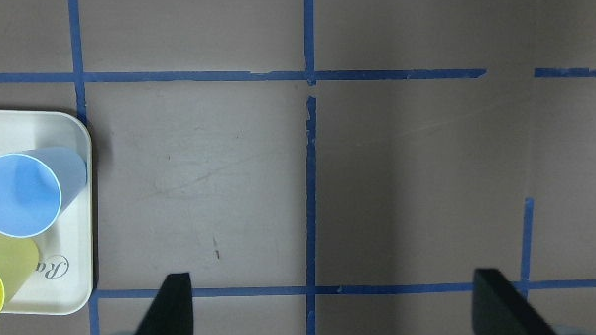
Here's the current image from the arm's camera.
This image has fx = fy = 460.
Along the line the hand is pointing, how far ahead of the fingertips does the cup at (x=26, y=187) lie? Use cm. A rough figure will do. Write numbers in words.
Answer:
thirty centimetres
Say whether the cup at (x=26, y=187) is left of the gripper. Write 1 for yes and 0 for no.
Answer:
1
